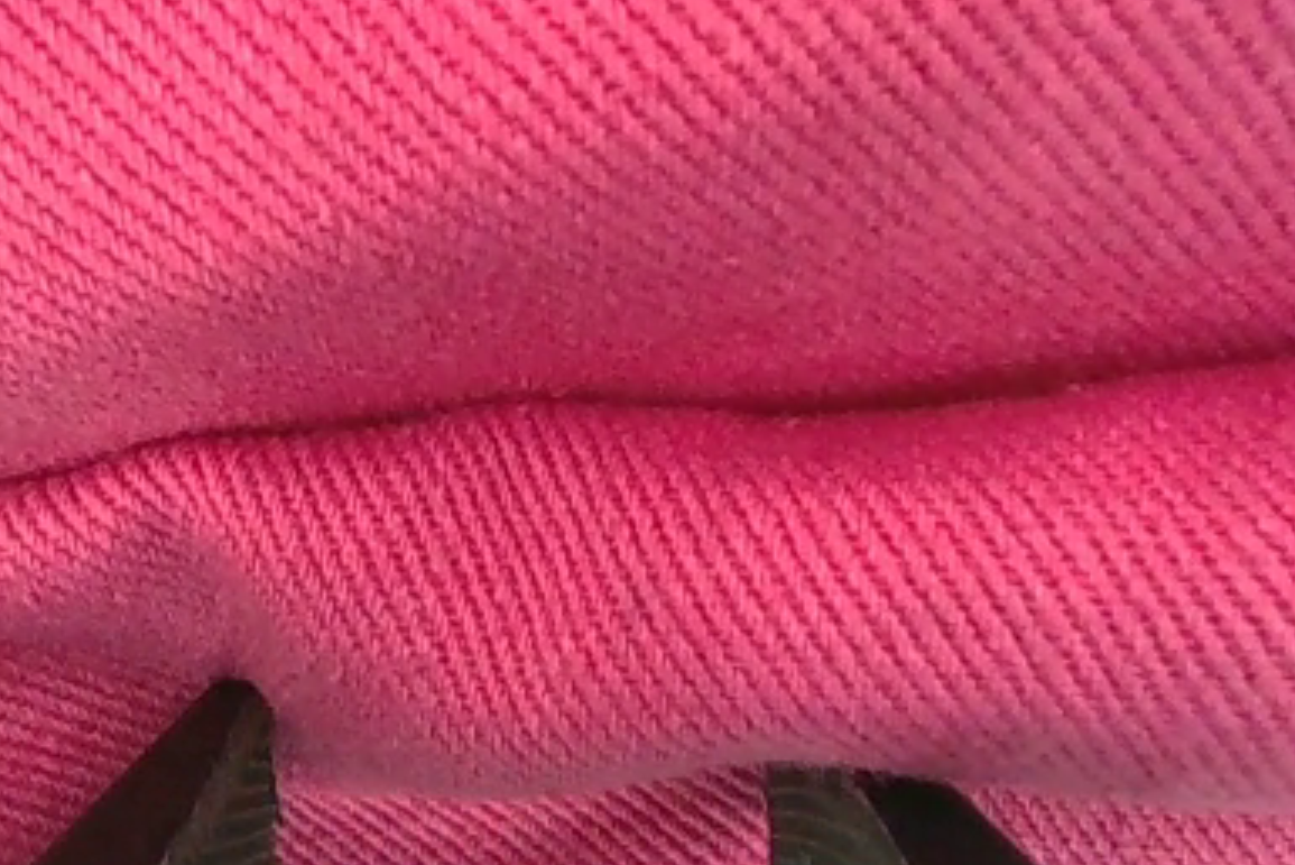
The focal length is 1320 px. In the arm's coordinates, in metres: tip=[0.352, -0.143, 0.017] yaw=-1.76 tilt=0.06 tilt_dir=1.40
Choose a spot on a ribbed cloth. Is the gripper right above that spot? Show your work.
Ribbed cloth: pixel (627, 132)
Where the gripper would land: (522, 742)
Gap right in the picture ≈ 0.006 m
Gap up in the picture ≈ 0.047 m
Picture right, in the arm's axes = (cos(yaw), sin(yaw)) = (cos(-1.76), sin(-1.76)) = (-0.188, -0.982)
Picture up, in the arm's axes = (-sin(yaw), cos(yaw)) = (0.982, -0.188)
Move = gap right · picture right + gap up · picture up = 0.006 · (-0.188, -0.982) + 0.047 · (0.982, -0.188) = (0.045, -0.015) m
New position = tip + move = (0.352, -0.143) + (0.045, -0.015) = (0.397, -0.158) m
Distance to move = √(0.045² + (-0.015)²) = 0.047 m
Lined up (within 0.02 m)? 0.047 ≥ 0.02, so no
